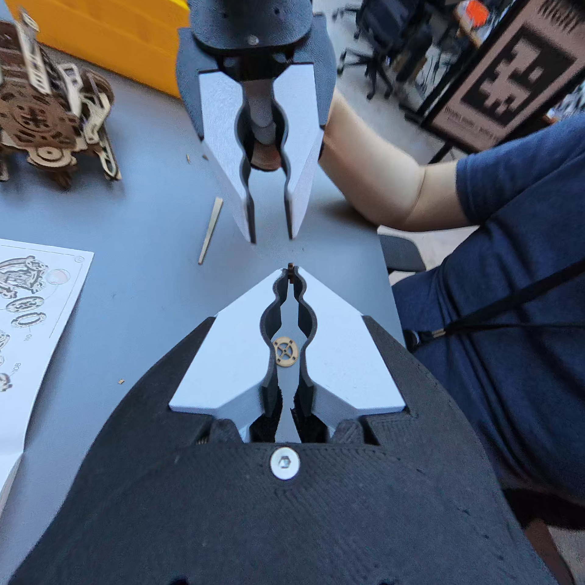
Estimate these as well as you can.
estimated 3D distance, the surface at (x=47, y=196) to the surface at (x=558, y=460): 54.7 cm
estimated 3D distance, the surface at (x=547, y=304) to the surface at (x=294, y=27): 33.7 cm
estimated 3D distance, the surface at (x=398, y=124) to the surface at (x=70, y=35): 298.4 cm
the surface at (x=70, y=35) minus the surface at (x=294, y=27) depth: 13.7 cm
the surface at (x=547, y=304) depth: 25.9 cm
depth reading for the surface at (x=204, y=197): 29.2 cm
depth of the surface at (x=398, y=124): 252.3 cm
camera range to the surface at (x=558, y=460): 24.3 cm
